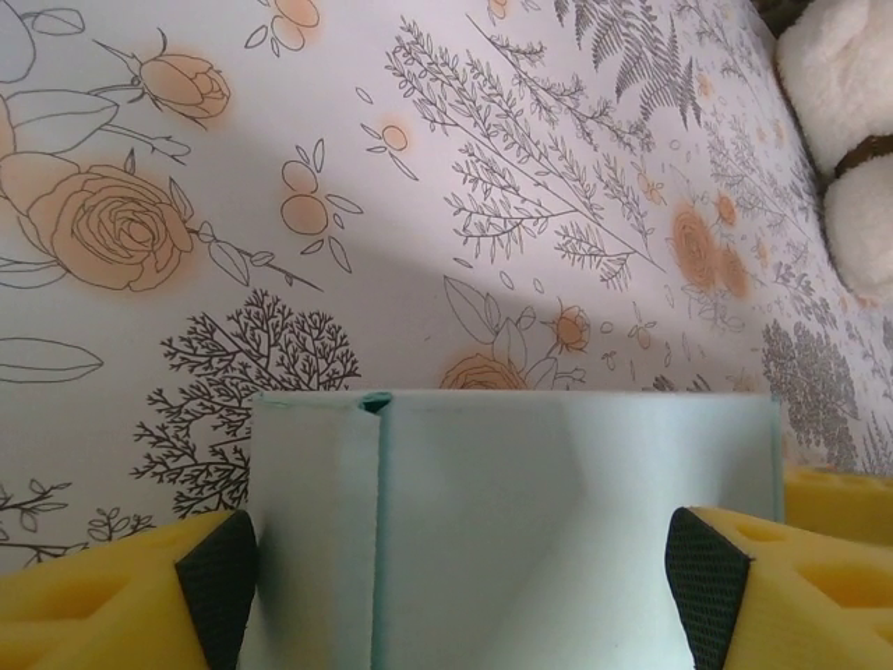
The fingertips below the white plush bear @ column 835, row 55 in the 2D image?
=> yes
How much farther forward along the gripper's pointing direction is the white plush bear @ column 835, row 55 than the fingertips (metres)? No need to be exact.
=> 0.35m
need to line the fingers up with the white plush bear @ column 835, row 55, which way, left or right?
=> right
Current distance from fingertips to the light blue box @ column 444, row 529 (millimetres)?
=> 5mm
